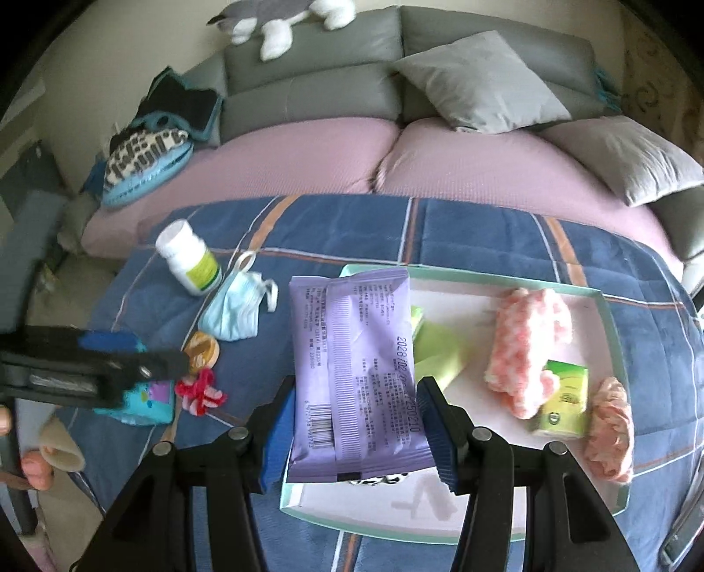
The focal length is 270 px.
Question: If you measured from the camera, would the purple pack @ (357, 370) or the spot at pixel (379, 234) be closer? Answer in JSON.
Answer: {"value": "purple pack @ (357, 370)"}

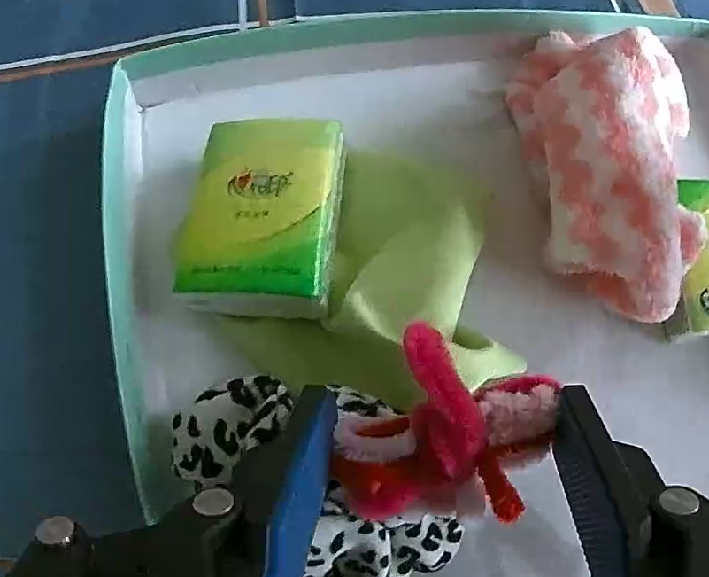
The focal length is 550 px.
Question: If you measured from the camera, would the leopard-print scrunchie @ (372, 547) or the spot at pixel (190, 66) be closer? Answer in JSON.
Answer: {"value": "leopard-print scrunchie @ (372, 547)"}

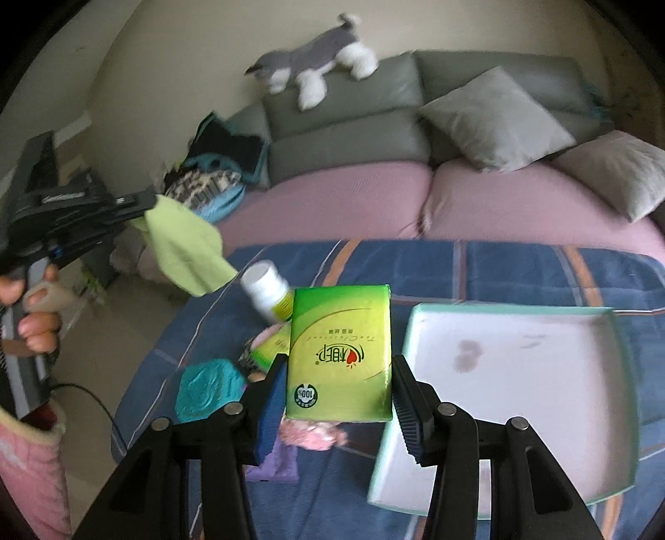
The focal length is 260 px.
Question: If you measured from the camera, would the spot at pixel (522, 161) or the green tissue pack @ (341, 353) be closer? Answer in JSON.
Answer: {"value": "green tissue pack @ (341, 353)"}

